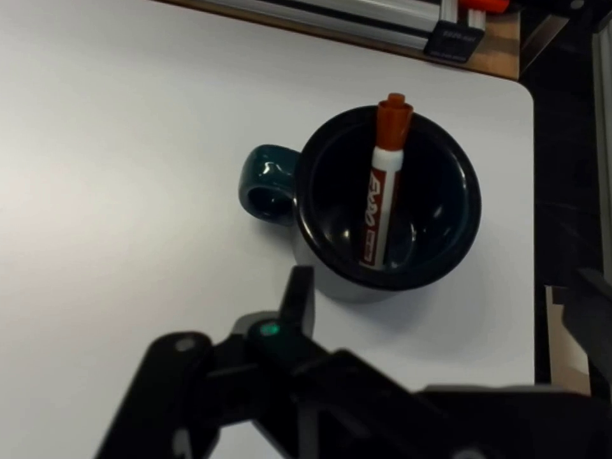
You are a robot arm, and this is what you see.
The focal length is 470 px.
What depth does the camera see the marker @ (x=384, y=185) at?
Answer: ~26.0 centimetres
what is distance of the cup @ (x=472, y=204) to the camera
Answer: ~24.8 centimetres
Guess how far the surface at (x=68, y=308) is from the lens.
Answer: ~30.1 centimetres
